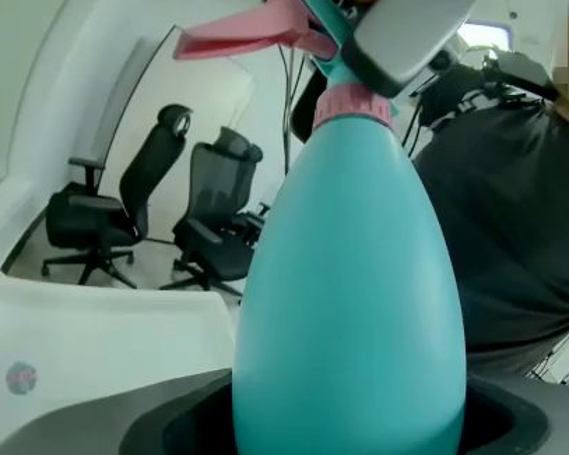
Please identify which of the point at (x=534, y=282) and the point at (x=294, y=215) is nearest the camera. the point at (x=294, y=215)
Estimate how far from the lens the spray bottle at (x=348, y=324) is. 51 millimetres
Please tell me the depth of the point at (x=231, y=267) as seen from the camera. 1328 millimetres
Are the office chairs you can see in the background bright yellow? No, they're black.
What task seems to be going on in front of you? Handling a spray bottle
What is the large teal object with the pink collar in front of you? It is a spray bottle.
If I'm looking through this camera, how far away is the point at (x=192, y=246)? 1286 millimetres
